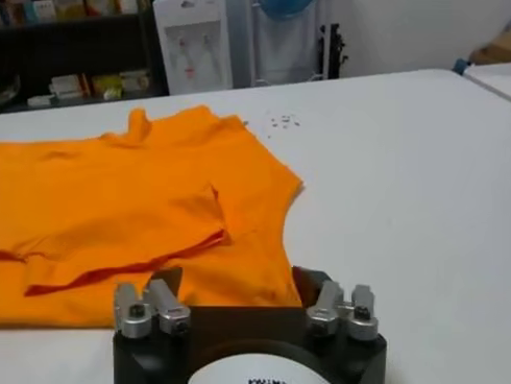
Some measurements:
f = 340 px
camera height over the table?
Approx. 19.0 cm.
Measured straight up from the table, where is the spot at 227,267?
Approx. 0.0 cm.
